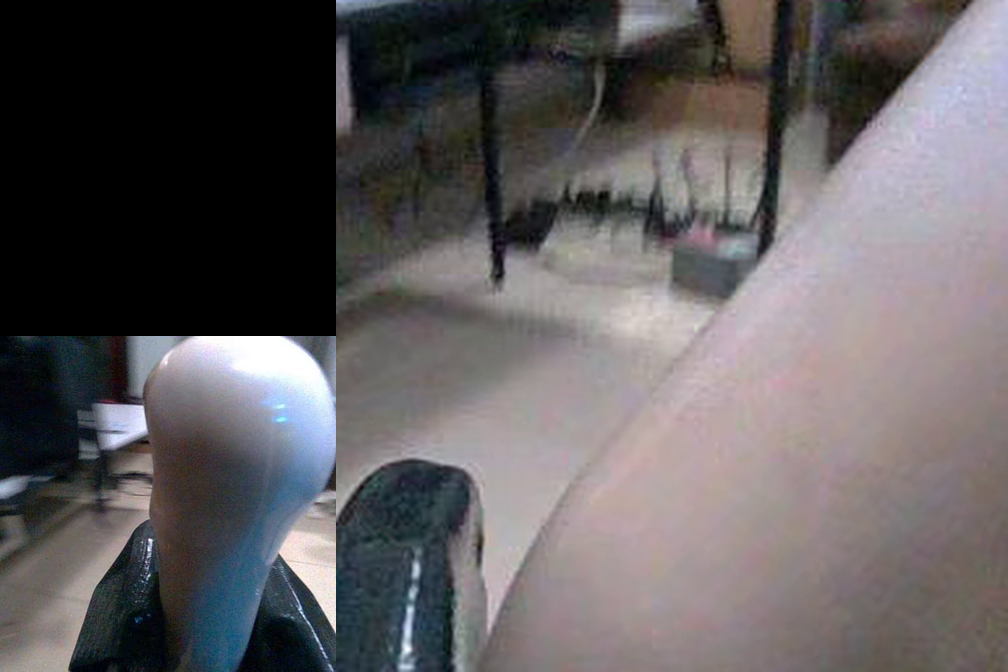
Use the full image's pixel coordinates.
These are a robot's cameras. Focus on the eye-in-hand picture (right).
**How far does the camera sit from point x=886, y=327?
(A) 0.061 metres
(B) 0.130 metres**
A

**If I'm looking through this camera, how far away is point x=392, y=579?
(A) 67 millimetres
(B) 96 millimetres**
A

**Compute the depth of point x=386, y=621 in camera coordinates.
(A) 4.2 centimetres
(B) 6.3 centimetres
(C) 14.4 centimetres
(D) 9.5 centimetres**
B

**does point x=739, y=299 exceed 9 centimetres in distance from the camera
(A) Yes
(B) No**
B

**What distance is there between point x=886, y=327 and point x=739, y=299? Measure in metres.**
0.011 metres.

